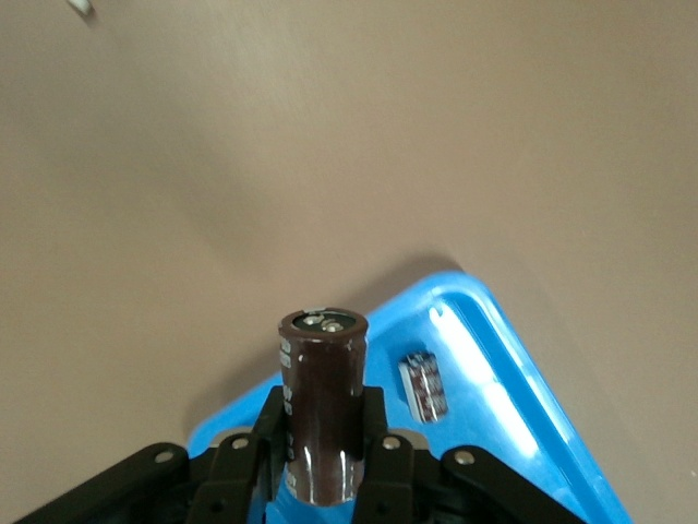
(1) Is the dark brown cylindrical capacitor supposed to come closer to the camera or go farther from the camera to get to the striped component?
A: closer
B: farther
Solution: B
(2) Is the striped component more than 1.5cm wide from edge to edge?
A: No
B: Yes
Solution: B
